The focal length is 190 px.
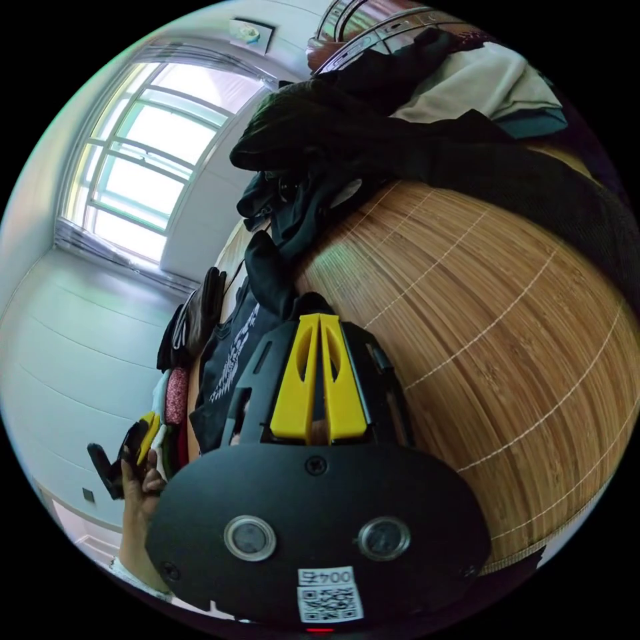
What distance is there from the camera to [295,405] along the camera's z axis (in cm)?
6.8

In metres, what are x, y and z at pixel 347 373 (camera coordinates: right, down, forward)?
(0.011, 0.021, 0.080)

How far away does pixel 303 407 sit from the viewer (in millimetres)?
67

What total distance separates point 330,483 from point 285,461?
0.014m

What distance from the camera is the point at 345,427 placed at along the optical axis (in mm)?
60

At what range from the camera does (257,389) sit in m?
0.072

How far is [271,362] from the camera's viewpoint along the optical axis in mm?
84

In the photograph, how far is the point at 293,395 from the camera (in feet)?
0.233

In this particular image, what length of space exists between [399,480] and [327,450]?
0.023m

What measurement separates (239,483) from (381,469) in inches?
1.62

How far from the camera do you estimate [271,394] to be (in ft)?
0.231

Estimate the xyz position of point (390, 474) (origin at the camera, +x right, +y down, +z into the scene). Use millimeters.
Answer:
(20, 43, 41)

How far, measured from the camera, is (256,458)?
0.148 feet

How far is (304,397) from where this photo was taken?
2.79 inches

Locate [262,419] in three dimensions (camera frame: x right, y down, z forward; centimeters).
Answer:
(-2.2, 3.5, 6.2)
